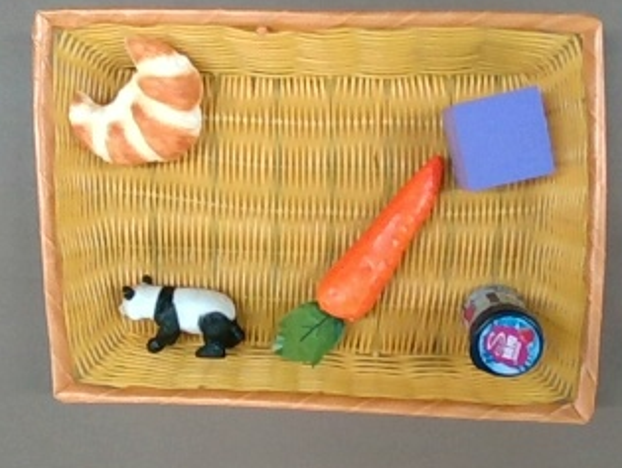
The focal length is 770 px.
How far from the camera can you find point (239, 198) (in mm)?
602

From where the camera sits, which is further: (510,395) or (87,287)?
(87,287)

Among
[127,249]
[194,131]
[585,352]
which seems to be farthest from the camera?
[127,249]

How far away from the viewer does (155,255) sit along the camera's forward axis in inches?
24.11

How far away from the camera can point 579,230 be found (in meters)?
0.531

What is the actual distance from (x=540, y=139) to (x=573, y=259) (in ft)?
0.299

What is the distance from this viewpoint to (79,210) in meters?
0.586

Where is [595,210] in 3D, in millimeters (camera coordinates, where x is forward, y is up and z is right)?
(515, 16, 193)

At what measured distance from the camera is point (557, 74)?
0.540 m

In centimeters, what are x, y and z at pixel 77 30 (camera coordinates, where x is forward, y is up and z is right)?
(55.5, 14.7, -16.8)

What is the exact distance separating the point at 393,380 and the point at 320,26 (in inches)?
10.33

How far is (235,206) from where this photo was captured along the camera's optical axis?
1.979 feet

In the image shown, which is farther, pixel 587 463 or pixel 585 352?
pixel 587 463

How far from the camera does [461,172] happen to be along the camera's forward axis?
53.7cm

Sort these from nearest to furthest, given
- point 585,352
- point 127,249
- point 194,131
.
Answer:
point 585,352 → point 194,131 → point 127,249

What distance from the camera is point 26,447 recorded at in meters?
0.638

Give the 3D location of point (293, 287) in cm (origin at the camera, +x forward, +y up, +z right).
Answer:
(60.6, -4.2, -1.4)

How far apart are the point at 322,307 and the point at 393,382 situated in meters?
0.077

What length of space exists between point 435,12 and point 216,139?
0.193 meters

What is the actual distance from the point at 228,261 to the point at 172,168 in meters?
0.085

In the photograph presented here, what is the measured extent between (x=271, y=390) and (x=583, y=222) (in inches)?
9.96

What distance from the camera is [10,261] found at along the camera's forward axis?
2.047 feet

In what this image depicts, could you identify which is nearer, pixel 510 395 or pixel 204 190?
pixel 510 395
